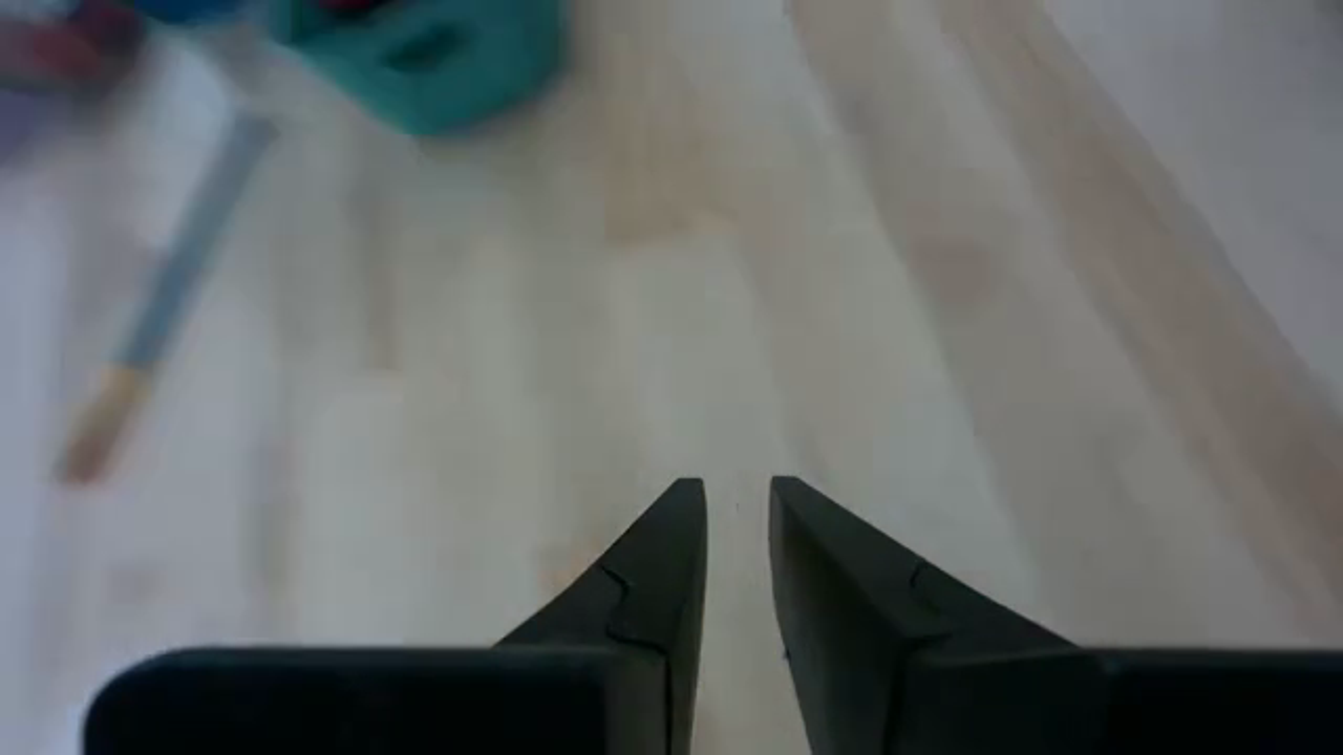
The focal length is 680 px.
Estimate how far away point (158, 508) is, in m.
0.263
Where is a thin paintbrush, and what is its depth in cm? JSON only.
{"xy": [122, 389], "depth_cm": 29.2}
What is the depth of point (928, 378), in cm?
19.2
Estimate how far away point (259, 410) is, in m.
0.264
